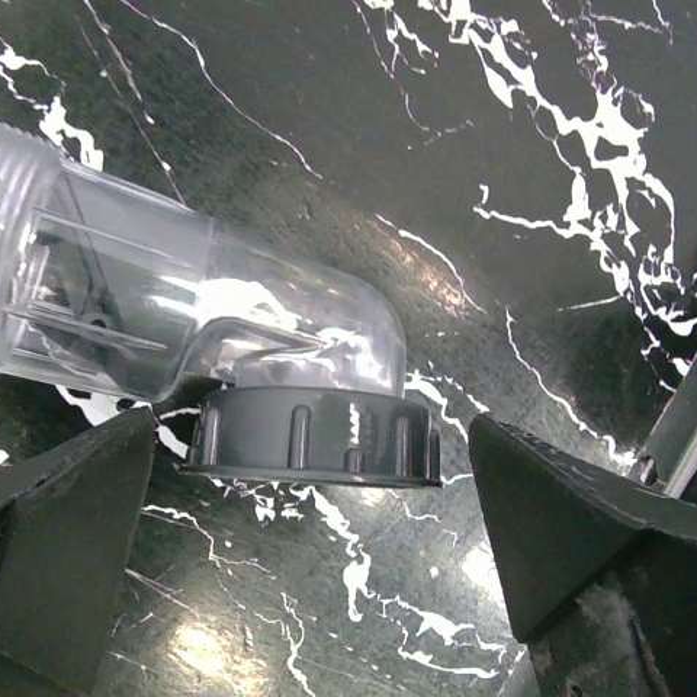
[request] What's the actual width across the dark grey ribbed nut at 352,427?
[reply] It measures about 2.0 cm.
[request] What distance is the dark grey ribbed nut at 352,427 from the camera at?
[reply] Depth: 12.5 cm.
